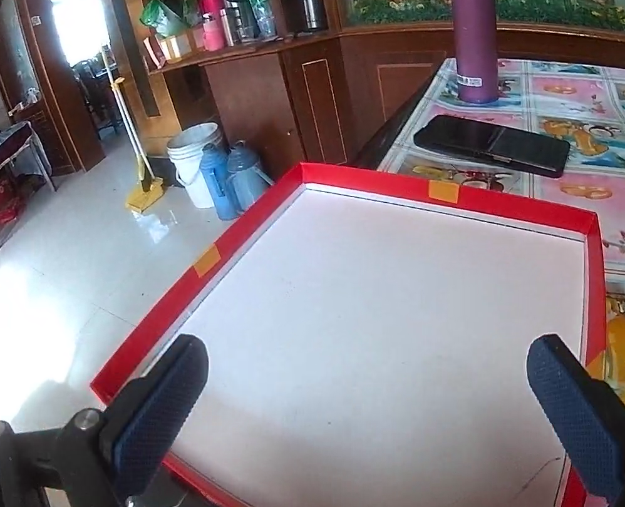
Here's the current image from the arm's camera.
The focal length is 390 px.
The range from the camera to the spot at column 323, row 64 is 140 centimeters.
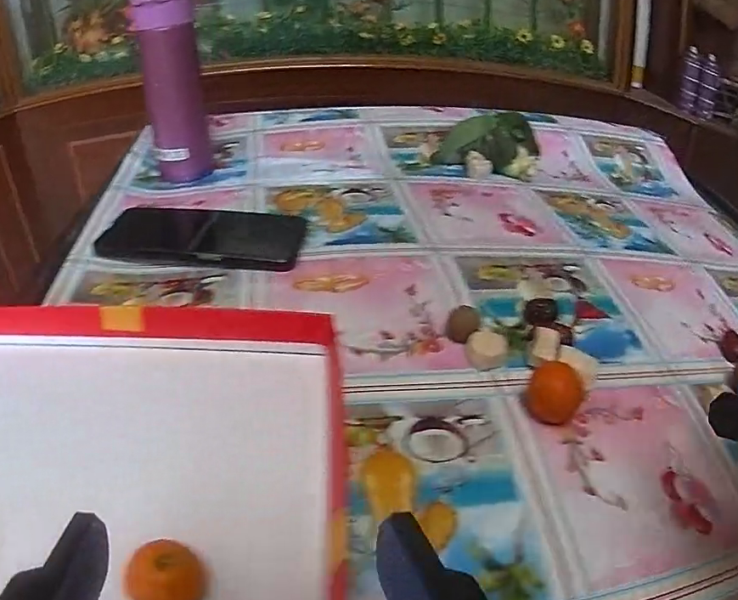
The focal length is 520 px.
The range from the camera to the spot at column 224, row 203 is 48 centimeters.
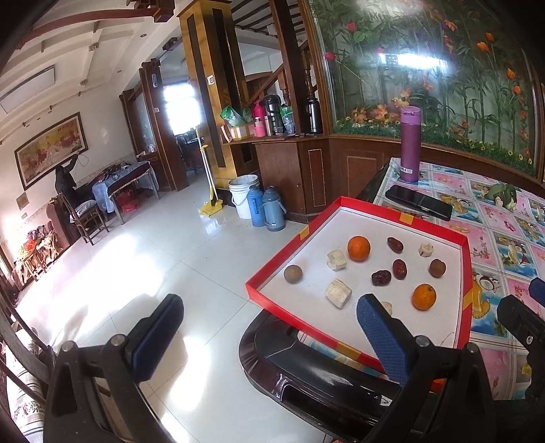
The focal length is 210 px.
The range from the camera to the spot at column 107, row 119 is 305 centimeters.
